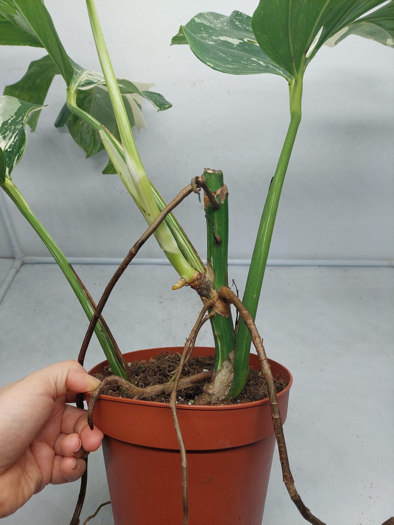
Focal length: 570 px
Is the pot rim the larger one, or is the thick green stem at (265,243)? The thick green stem
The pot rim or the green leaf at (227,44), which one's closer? The pot rim
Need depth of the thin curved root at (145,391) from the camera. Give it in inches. Approx. 14.4 inches
